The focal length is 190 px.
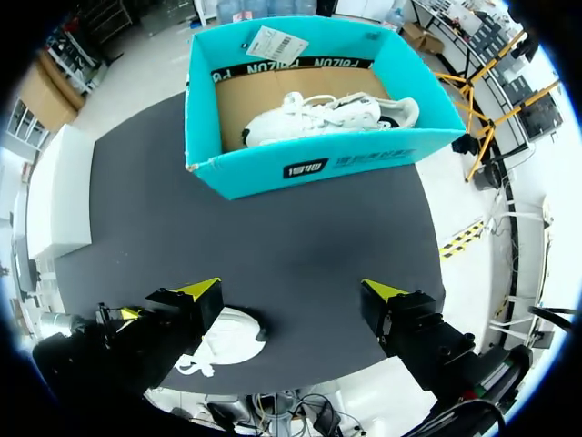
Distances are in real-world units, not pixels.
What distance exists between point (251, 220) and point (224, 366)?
29.8 centimetres

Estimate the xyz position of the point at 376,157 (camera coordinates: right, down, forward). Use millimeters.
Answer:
(126, -86, 263)

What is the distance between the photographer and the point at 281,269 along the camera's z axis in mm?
305

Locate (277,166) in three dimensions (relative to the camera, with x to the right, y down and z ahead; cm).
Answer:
(-1.7, -5.6, 21.8)

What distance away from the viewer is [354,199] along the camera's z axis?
1.074 feet

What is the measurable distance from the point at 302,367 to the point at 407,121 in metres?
0.472

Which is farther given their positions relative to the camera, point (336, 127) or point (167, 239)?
point (167, 239)

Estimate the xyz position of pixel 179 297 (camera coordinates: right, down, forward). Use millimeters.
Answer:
(-50, 36, 69)

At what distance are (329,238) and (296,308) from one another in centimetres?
13.0

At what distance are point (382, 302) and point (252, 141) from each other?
26.4cm

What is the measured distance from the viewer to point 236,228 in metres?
0.309

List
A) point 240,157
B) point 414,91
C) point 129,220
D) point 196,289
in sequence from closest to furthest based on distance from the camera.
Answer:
1. point 196,289
2. point 240,157
3. point 414,91
4. point 129,220

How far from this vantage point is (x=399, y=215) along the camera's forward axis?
33.0 cm

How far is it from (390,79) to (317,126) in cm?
28.2

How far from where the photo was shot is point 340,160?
24.5cm

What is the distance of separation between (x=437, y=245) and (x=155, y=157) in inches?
24.96

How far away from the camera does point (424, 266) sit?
0.322 m

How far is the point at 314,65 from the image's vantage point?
347 millimetres

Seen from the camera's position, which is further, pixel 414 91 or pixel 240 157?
pixel 414 91

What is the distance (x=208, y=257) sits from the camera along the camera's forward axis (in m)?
0.300

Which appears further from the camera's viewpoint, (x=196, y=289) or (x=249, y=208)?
(x=249, y=208)

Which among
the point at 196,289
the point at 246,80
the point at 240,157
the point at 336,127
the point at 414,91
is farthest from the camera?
the point at 246,80

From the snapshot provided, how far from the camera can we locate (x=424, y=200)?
338 millimetres
